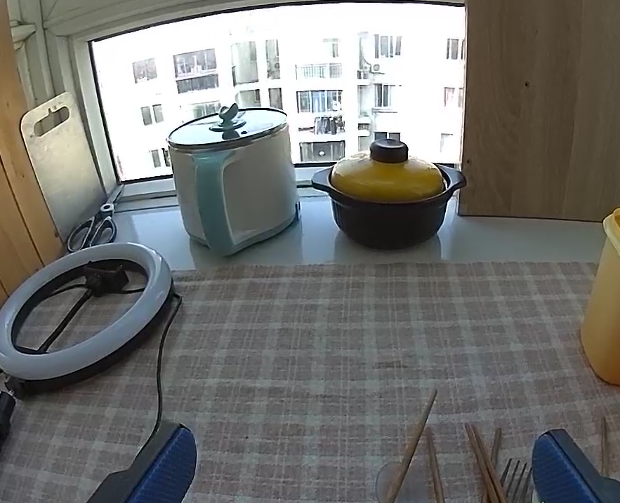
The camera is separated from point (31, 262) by 55.0 cm.
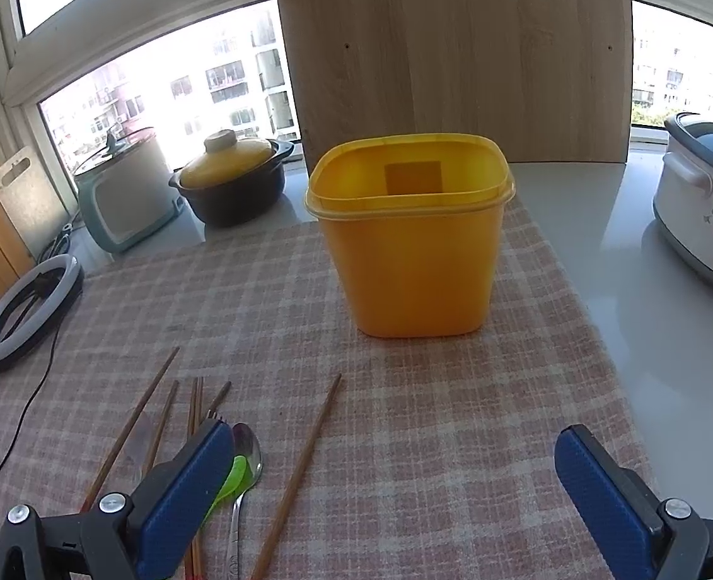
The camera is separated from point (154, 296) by 44.9 cm.
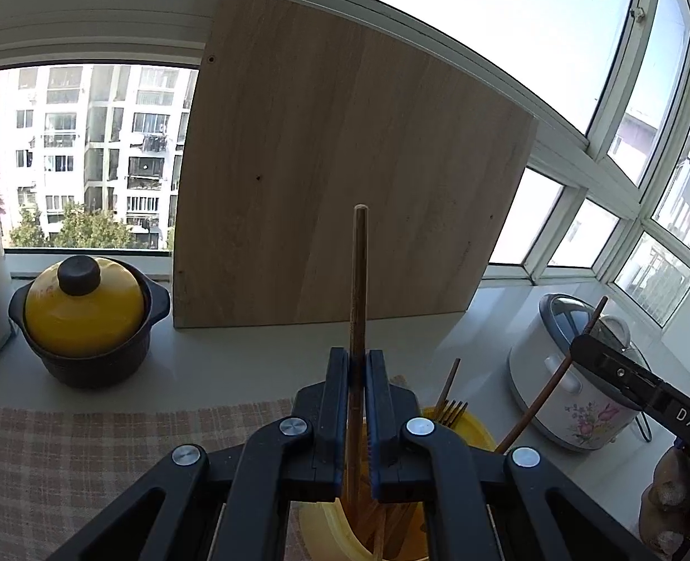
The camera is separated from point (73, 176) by 35.6 cm.
